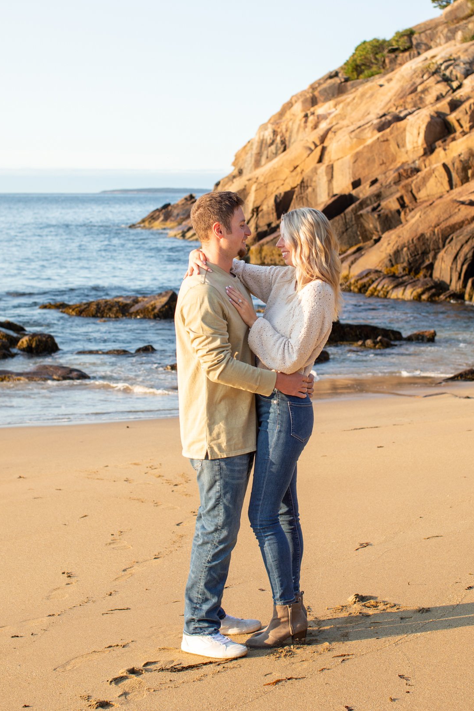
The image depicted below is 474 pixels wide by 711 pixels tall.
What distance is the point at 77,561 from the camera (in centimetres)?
513

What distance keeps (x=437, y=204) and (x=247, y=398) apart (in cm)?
2630

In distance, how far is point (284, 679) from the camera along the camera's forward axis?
3.49 m

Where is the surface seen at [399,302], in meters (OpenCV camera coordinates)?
(5.10, -1.67, 25.10)

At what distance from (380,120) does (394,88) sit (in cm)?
545

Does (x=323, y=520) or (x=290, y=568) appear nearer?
(x=290, y=568)

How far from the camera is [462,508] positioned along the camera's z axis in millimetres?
5565

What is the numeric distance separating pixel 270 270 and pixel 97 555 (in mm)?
2360

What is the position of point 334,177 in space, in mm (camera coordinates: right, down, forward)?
(4863, -8837, 39176)

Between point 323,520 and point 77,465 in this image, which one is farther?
point 77,465

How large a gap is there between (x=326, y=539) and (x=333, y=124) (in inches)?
1693

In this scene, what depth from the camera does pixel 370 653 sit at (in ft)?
11.9

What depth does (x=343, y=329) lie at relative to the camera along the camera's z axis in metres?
18.7

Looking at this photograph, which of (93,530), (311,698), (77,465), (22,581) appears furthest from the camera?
(77,465)

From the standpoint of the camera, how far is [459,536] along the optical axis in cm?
505

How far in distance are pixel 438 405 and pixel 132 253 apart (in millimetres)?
42726

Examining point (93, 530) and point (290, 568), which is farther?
point (93, 530)

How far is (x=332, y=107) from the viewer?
170ft

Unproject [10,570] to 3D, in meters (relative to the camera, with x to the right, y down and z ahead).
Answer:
(-1.37, 1.30, 5.02)

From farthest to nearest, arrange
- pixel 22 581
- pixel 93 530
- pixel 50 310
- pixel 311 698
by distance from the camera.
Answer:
pixel 50 310 > pixel 93 530 > pixel 22 581 > pixel 311 698

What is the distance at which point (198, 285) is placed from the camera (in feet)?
11.8

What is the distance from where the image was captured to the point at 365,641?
3.77 m

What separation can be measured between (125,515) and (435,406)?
5480 mm
